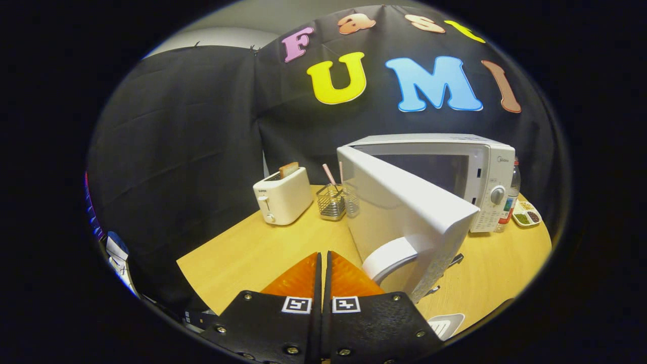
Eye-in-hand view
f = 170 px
Distance of the white toaster at pixel (283, 197) from the lens?
(A) 295 millimeters
(B) 475 millimeters
(C) 765 millimeters
(D) 183 millimeters
(B) 475 millimeters
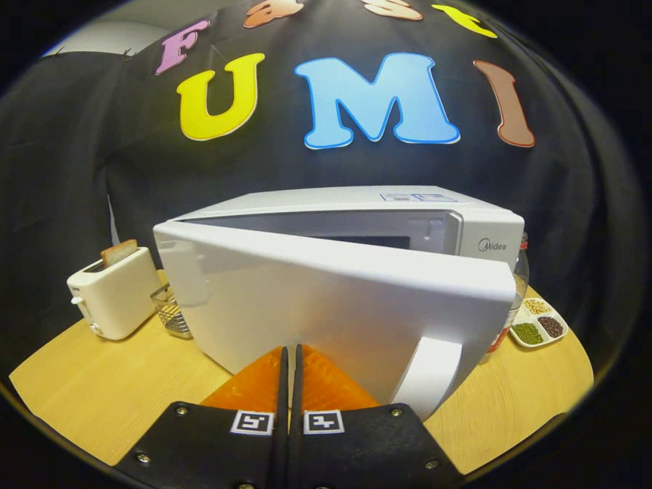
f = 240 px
Distance of the curved white handle at pixel (433, 373) from the lens?
(A) 39 millimeters
(B) 81 millimeters
(C) 170 millimeters
(B) 81 millimeters
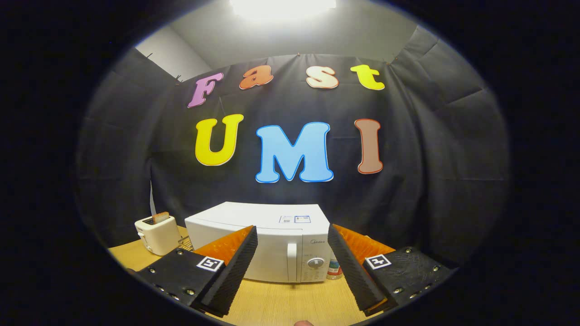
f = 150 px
Distance of the white microwave at pixel (267, 235) from the lens?
(A) 690 millimeters
(B) 282 millimeters
(C) 441 millimeters
(B) 282 millimeters
